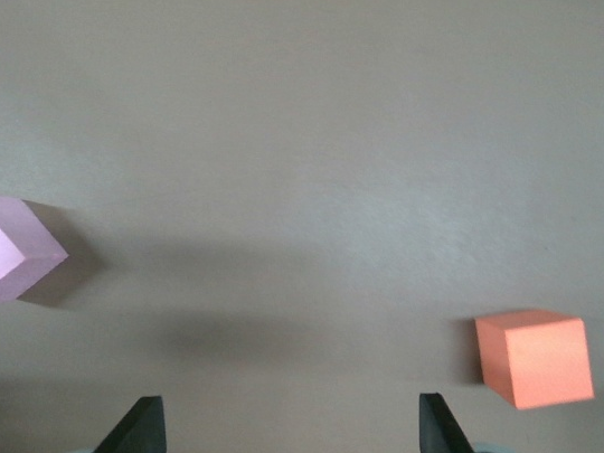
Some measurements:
| viewer distance to the orange block at column 535, row 356 (cm) | 31 |
| sensor-to-pixel column 537, row 443 distance (cm) | 36 |
| dist the orange block at column 535, row 356 to pixel column 324, row 319 (cm) | 17 |
| distance camera to pixel column 119, row 163 (cm) | 38 |
| pixel column 537, row 443 ↔ pixel column 119, row 163 distance (cm) | 44 |
